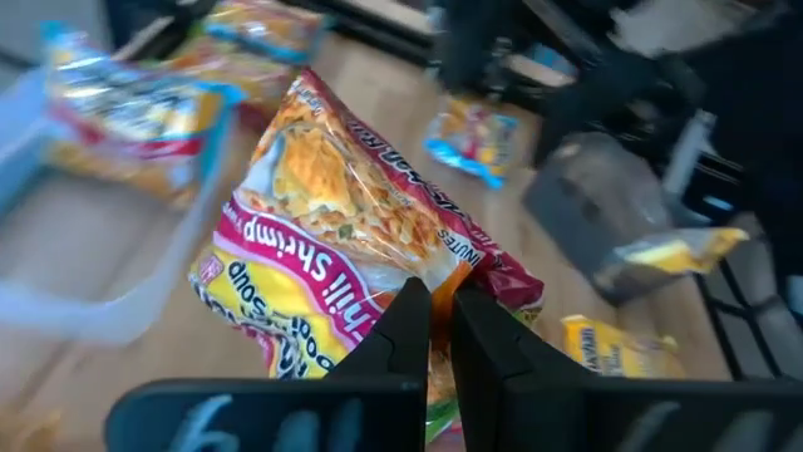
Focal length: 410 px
**Question:** After a 90-degree clockwise rotation of the image, is the blue-edged packet at pixel (469, 132) positioned above or below the lime chili shrimp packet at pixel (339, 226)?
**Answer:** Below.

**Question:** Would pushing the yellow Maruchan packet at pixel (617, 353) to the left, as seen from the camera, move it toward the lime chili shrimp packet at pixel (339, 226)?
**Answer:** Yes.

**Question:** To get the yellow Maruchan packet at pixel (617, 353) sharp after focusing on the lime chili shrimp packet at pixel (339, 226), would the focus have to move closer in?
**Answer:** No.

**Question:** Sweeping the yellow Maruchan packet at pixel (617, 353) farther from the blue-edged packet at pixel (469, 132): fingers go on which side of the yellow Maruchan packet at pixel (617, 353), left or right, in the camera view?
**Answer:** Left.

**Question:** To make the lime chili shrimp packet at pixel (339, 226) as far from the camera as the blue-edged packet at pixel (469, 132), which way would the lime chili shrimp packet at pixel (339, 226) need to move, toward the camera or away from the camera?
**Answer:** Away from the camera.

**Question:** Suppose the wrist-camera picture is spun 180 degrees. Of the yellow Maruchan packet at pixel (617, 353) or the lime chili shrimp packet at pixel (339, 226), which ends up closer to the image's bottom?
**Answer:** The lime chili shrimp packet.

